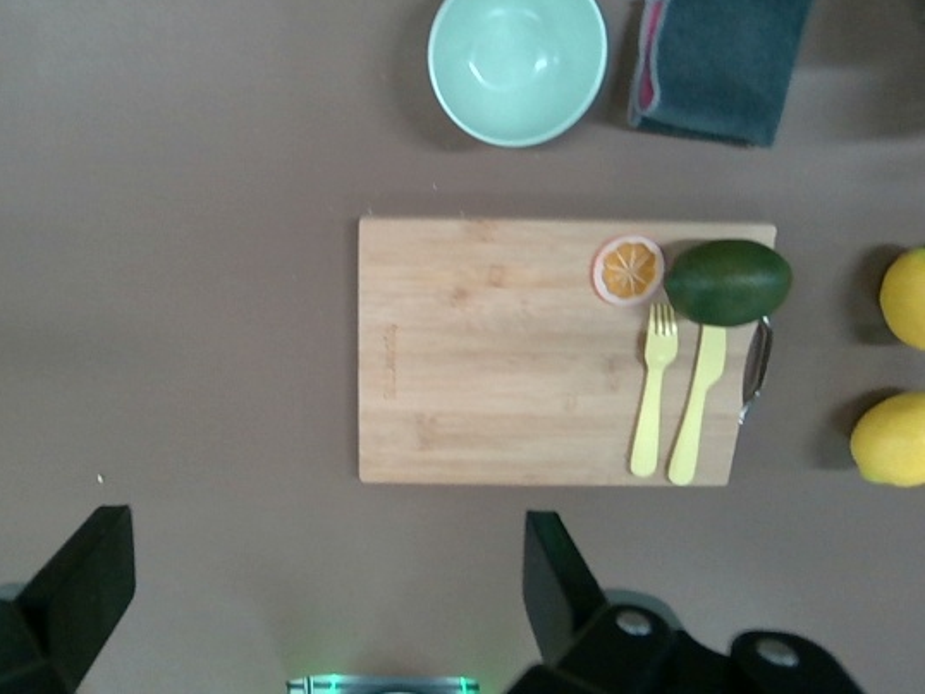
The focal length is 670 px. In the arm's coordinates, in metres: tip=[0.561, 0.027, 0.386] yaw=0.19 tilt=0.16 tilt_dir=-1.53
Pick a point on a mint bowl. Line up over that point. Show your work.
Mint bowl: at (518, 40)
Going straight down, the gripper lands at: (371, 232)
Gap right in the picture: about 0.110 m
Gap up in the picture: about 0.143 m
Picture right, in the arm's axes = (cos(yaw), sin(yaw)) = (cos(0.19), sin(0.19)) = (0.982, 0.189)
Picture up, in the arm's axes = (-sin(yaw), cos(yaw)) = (-0.189, 0.982)
Move = gap right * picture right + gap up * picture up = 0.110 * (0.982, 0.189) + 0.143 * (-0.189, 0.982) = (0.081, 0.161) m
Target = tip + move = (0.561, 0.027) + (0.081, 0.161) = (0.642, 0.188) m
Distance to move = sqrt(0.081^2 + 0.161^2) = 0.180 m
Lined up already (within 0.02 m)? 0.180 >= 0.02, so no
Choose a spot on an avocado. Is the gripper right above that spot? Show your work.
Avocado: at (724, 282)
Going straight down, the gripper lands at: (371, 232)
Gap right in the picture: about 0.255 m
Gap up in the picture: about -0.027 m
Picture right, in the arm's axes = (cos(yaw), sin(yaw)) = (cos(0.19), sin(0.19)) = (0.982, 0.189)
Picture up, in the arm's axes = (-sin(yaw), cos(yaw)) = (-0.189, 0.982)
Move = gap right * picture right + gap up * picture up = 0.255 * (0.982, 0.189) + (-0.027) * (-0.189, 0.982) = (0.256, 0.022) m
Target = tip + move = (0.561, 0.027) + (0.256, 0.022) = (0.817, 0.049) m
Distance to move = sqrt(0.256^2 + 0.022^2) = 0.257 m
Lined up (within 0.02 m)? 0.257 >= 0.02, so no
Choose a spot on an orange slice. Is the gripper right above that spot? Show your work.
Orange slice: at (628, 265)
Going straight down, the gripper lands at: (371, 232)
Gap right in the picture: about 0.204 m
Gap up in the picture: about -0.027 m
Picture right, in the arm's axes = (cos(yaw), sin(yaw)) = (cos(0.19), sin(0.19)) = (0.982, 0.189)
Picture up, in the arm's axes = (-sin(yaw), cos(yaw)) = (-0.189, 0.982)
Move = gap right * picture right + gap up * picture up = 0.204 * (0.982, 0.189) + (-0.027) * (-0.189, 0.982) = (0.205, 0.012) m
Target = tip + move = (0.561, 0.027) + (0.205, 0.012) = (0.766, 0.039) m
Distance to move = sqrt(0.205^2 + 0.012^2) = 0.205 m
Lined up (within 0.02 m)? 0.205 >= 0.02, so no
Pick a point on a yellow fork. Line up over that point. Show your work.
Yellow fork: at (662, 342)
Going straight down, the gripper lands at: (371, 232)
Gap right in the picture: about 0.236 m
Gap up in the picture: about -0.091 m
Picture right, in the arm's axes = (cos(yaw), sin(yaw)) = (cos(0.19), sin(0.19)) = (0.982, 0.189)
Picture up, in the arm's axes = (-sin(yaw), cos(yaw)) = (-0.189, 0.982)
Move = gap right * picture right + gap up * picture up = 0.236 * (0.982, 0.189) + (-0.091) * (-0.189, 0.982) = (0.249, -0.045) m
Target = tip + move = (0.561, 0.027) + (0.249, -0.045) = (0.810, -0.018) m
Distance to move = sqrt(0.249^2 + (-0.045)^2) = 0.253 m
Lined up already (within 0.02 m)? 0.253 >= 0.02, so no
